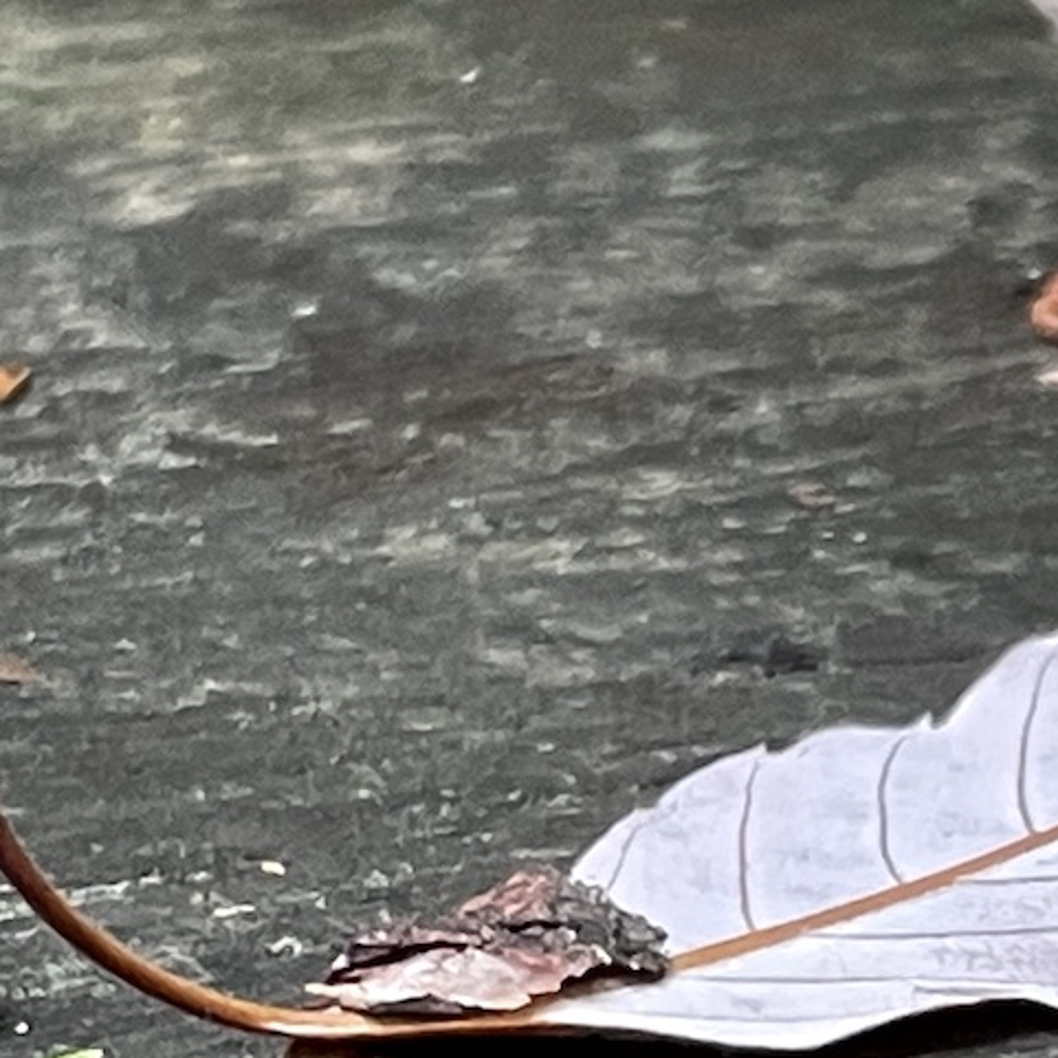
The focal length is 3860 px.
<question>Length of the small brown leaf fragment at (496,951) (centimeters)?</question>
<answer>It comes to about 1.1 cm.</answer>
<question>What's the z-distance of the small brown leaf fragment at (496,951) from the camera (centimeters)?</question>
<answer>It's 11.4 cm away.</answer>
